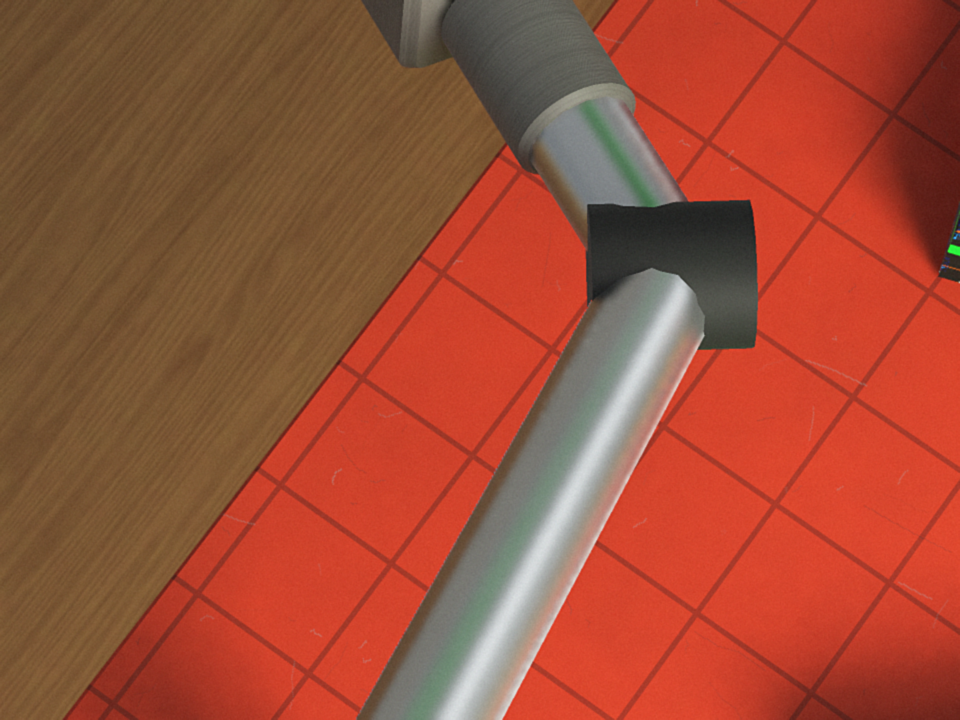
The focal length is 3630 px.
<question>What's the length of the vector from point [495, 660] to point [130, 67]?
[A] 4.4 ft
[B] 8.6 ft
[C] 2.2 ft
[D] 16.9 ft</question>
<answer>[A] 4.4 ft</answer>
<question>What's the length of the vector from point [450, 165] to point [186, 306]?
[A] 0.1 ft
[B] 0.2 ft
[C] 0.3 ft
[D] 0.7 ft</question>
<answer>[D] 0.7 ft</answer>
<question>What's the length of the vector from point [629, 225] to point [549, 525]?
[A] 0.5 ft
[B] 0.7 ft</question>
<answer>[A] 0.5 ft</answer>
<question>Estimate how far from the lens point [535, 436] is.
[A] 4.0 ft
[B] 2.2 ft
[C] 13.7 ft
[D] 7.4 ft</question>
<answer>[A] 4.0 ft</answer>
<question>Point [450, 165] or point [629, 225]: which one is farther away from the camera?
[A] point [629, 225]
[B] point [450, 165]</question>
<answer>[B] point [450, 165]</answer>
